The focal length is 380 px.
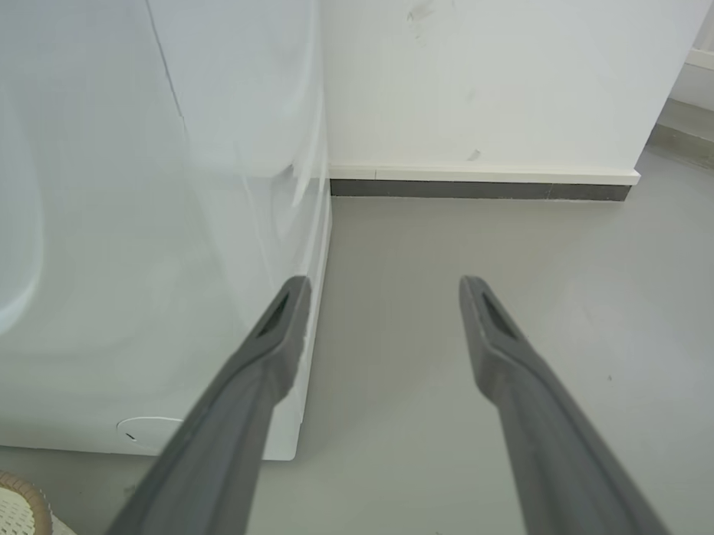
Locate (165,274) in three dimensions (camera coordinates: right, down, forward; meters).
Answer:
(-0.110, 0.004, 0.222)

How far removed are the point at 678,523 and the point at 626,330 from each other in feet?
0.908

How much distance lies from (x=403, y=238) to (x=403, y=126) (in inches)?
9.01

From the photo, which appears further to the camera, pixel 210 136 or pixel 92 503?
pixel 92 503

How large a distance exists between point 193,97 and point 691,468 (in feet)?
2.060

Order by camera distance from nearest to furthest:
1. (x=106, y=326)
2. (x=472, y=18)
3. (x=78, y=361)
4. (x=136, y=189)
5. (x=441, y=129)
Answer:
(x=136, y=189) → (x=106, y=326) → (x=78, y=361) → (x=472, y=18) → (x=441, y=129)

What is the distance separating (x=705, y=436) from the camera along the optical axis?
0.445 meters

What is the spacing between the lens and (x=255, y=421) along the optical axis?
0.074 metres

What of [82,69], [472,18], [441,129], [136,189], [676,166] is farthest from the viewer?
[676,166]

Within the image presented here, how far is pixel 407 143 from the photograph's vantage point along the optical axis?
0.783 meters

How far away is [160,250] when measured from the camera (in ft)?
0.686

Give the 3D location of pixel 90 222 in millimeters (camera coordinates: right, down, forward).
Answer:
(-136, -23, 197)

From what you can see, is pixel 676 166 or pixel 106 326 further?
pixel 676 166

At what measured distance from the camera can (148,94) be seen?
0.151 meters

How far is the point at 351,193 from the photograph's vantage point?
0.878 metres

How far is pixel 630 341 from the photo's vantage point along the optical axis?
55.8 centimetres

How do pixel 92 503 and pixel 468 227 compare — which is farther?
pixel 468 227

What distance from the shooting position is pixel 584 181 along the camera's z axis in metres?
0.787

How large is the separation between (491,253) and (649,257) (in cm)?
31.1

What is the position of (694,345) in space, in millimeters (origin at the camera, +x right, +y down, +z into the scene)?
(527, 122, 546)

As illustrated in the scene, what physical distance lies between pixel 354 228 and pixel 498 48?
16.66 inches

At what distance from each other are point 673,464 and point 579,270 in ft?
1.134

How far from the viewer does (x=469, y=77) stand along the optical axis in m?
0.683
